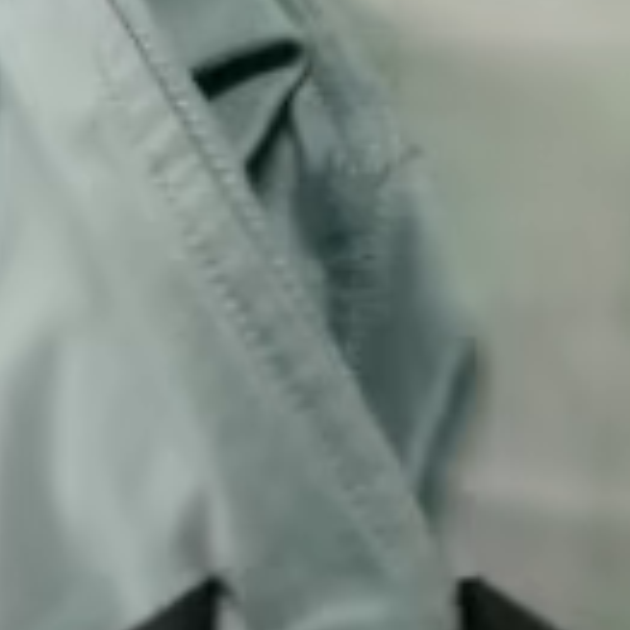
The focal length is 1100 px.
what depth is the point at column 593, row 165 at
In m, please. A rough figure will do.
Around 0.16 m
Is the point at column 305, row 60 at less than 0.13 m from the camera? Yes or no?
No
At what distance from the camera does the point at column 329, row 175 appear in m? A rough figure will do.
Around 0.18 m
